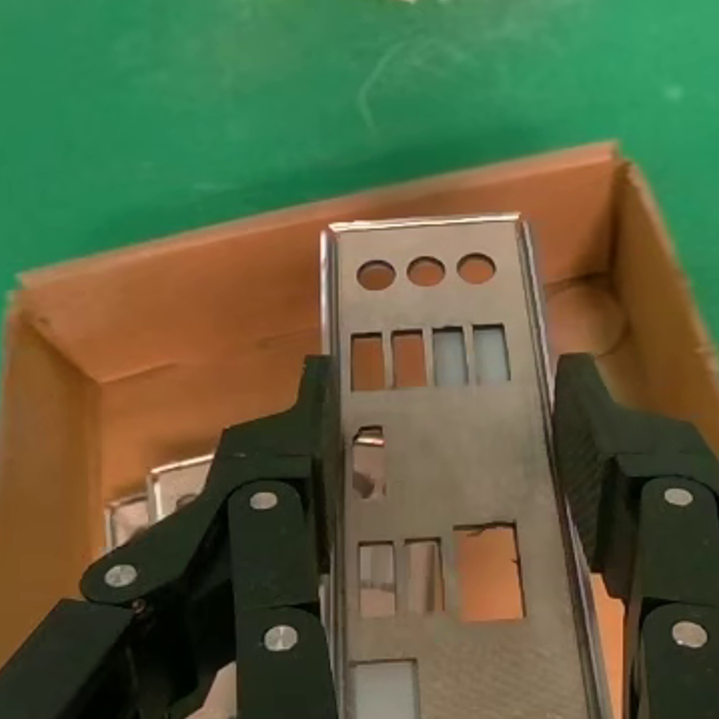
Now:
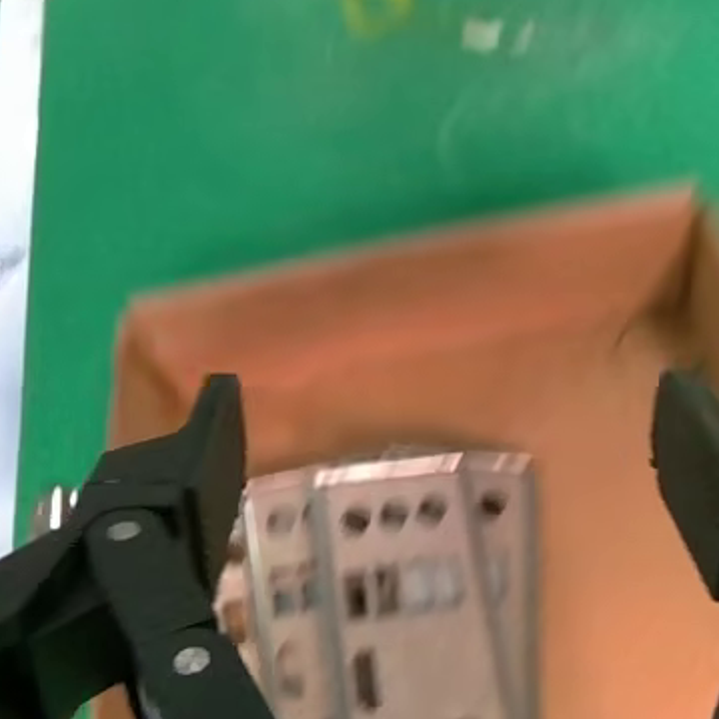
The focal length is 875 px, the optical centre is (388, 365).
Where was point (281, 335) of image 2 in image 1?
[187, 309]
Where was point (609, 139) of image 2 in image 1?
[535, 98]
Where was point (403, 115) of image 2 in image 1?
[322, 76]
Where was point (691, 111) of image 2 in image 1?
[620, 67]
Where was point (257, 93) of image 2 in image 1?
[169, 55]
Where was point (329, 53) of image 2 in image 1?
[245, 12]
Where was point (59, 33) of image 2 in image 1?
out of view
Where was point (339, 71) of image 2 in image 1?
[255, 31]
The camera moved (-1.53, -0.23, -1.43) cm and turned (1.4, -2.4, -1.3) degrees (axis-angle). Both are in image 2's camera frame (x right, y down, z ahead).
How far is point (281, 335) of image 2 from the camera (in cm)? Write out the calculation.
In image 1: (187, 309)
Lens distortion: small
With the camera's turn undone = (187, 309) rotated by (-1.4, 2.4, 1.3) degrees = (227, 327)
Shift in x = 227 − 281 = -54 px
Pixels from centre = 227 − 388 = -161 px
Depth = (focal length × move right − pixels from centre × move ahead) / shift = (875 × (-1.53) − (-161) × (-1.43)) / (-54) = (-1338.75 − 230.23) / (-54) = -1568.98 / (-54) = 29.1 cm
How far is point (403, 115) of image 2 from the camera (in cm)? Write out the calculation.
In image 1: (322, 76)
Lens distortion: small
With the camera's turn undone = (322, 76) rotated by (-1.4, 2.4, 1.3) degrees = (365, 99)
Shift in x = 365 − 403 = -38 px
Pixels from centre = 365 − 388 = -23 px
Depth = (focal length × move right − pixels from centre × move ahead) / shift = (875 × (-1.53) − (-23) × (-1.43)) / (-38) = (-1338.75 − 32.89) / (-38) = -1371.64 / (-38) = 36.1 cm
